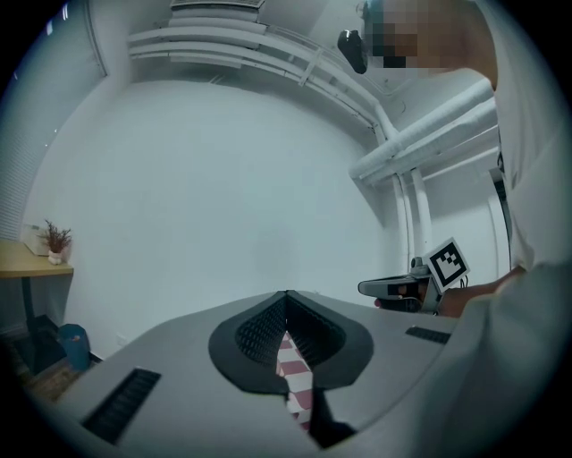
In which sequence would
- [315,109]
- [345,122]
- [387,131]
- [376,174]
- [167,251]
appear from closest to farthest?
1. [167,251]
2. [387,131]
3. [376,174]
4. [315,109]
5. [345,122]

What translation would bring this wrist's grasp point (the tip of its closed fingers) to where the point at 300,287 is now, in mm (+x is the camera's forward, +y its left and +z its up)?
(723, -94, -338)

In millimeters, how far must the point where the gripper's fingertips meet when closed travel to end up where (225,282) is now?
707

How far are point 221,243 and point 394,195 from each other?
175.5cm

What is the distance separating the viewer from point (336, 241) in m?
1.008

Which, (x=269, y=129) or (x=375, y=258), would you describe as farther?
(x=375, y=258)

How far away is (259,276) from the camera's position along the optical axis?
0.754 metres

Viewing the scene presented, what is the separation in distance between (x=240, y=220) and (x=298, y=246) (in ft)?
1.302

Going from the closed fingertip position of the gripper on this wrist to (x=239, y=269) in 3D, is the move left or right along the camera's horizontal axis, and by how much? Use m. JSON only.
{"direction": "left", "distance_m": 0.266}

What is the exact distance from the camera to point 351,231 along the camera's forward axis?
1092 millimetres

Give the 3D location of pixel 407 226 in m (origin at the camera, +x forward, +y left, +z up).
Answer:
(0.899, -1.026, 0.007)

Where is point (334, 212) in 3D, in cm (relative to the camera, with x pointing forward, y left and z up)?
(105.1, -40.2, 12.3)

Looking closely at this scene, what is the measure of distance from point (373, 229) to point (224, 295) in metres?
1.384

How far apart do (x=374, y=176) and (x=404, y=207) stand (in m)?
0.431

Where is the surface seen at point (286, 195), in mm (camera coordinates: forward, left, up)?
(912, -10, 221)

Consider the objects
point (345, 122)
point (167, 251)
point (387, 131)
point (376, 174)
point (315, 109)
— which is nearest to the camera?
point (167, 251)

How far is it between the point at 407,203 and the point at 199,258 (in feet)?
5.313

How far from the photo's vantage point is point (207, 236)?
68.8cm

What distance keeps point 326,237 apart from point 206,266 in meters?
0.811

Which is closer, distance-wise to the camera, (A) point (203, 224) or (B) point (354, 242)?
(A) point (203, 224)

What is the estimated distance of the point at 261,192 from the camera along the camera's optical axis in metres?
0.848

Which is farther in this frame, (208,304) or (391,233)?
(391,233)

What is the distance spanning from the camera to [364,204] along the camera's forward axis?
4.037 feet

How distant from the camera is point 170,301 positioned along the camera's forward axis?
1.797 feet

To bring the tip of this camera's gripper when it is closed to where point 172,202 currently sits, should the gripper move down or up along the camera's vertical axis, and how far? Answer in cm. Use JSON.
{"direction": "up", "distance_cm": 19.7}

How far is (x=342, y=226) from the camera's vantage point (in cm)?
105.9

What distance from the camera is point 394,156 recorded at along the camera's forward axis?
0.930 meters
